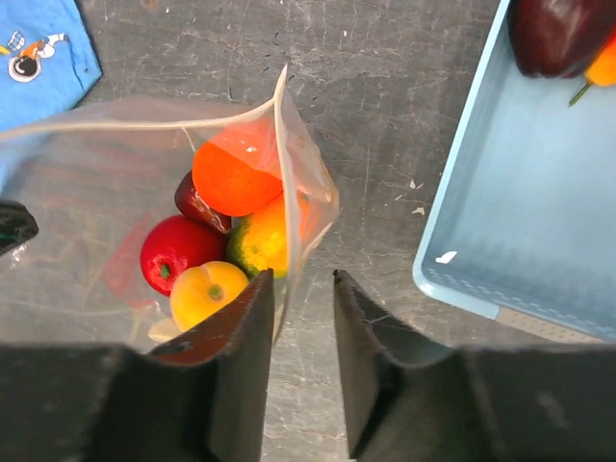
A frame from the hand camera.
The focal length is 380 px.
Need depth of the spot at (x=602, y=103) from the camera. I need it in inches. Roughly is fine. 12 in
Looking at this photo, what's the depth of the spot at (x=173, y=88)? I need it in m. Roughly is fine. 0.39 m
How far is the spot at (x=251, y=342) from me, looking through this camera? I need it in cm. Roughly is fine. 8 cm
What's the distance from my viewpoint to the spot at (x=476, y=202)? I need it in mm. 336 mm
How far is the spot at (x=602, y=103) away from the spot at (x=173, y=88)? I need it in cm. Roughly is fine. 40 cm
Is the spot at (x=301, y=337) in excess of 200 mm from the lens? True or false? True
